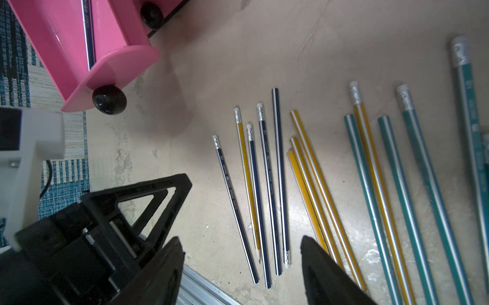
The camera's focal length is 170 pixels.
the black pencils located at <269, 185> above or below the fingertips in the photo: above
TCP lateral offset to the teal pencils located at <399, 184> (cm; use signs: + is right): 13
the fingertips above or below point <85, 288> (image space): above
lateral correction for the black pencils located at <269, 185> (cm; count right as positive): 3
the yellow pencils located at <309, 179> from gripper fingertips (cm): 11
